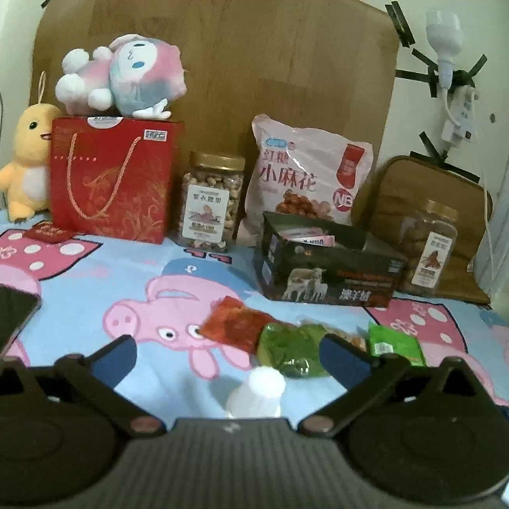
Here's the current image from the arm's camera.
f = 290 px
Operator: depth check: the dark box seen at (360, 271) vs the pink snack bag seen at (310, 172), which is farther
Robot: pink snack bag
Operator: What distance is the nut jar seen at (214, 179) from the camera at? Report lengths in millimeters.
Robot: 424
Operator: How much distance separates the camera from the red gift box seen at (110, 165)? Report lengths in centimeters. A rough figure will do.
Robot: 39
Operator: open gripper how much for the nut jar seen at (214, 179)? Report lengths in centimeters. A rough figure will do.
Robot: 9
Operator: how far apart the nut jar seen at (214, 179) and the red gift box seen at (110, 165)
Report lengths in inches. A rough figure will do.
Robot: 6
